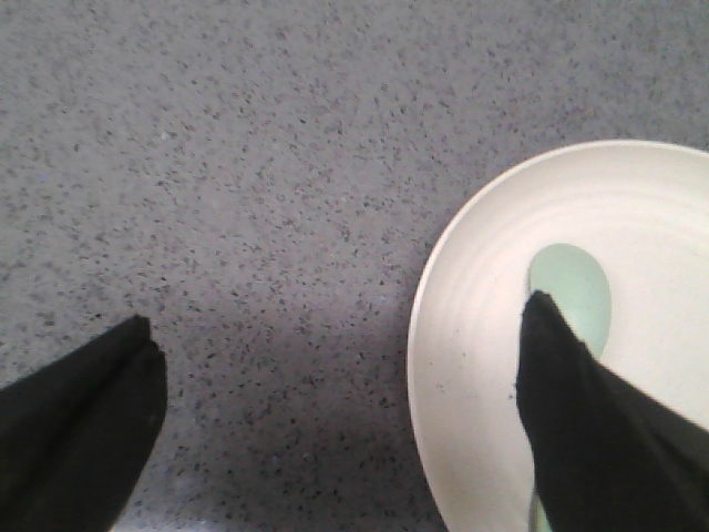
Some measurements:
### Estimate how far from the lens the spot at pixel (223, 409) is. In mm, please.
230 mm.

### Please give distance of the spot at pixel (98, 403) from the spot at pixel (594, 155). In mm, please.
248 mm.

### How far does the camera sit from the spot at pixel (599, 378), in mm?
82 mm.

### Of the spot at pixel (691, 292) and the spot at pixel (98, 403), which lies nearer to the camera?
The spot at pixel (98, 403).

### which is nearer, the spot at pixel (594, 155) or the spot at pixel (653, 474)
The spot at pixel (653, 474).

### Distance of the spot at pixel (142, 401) from the lens, in mm?
92 mm.

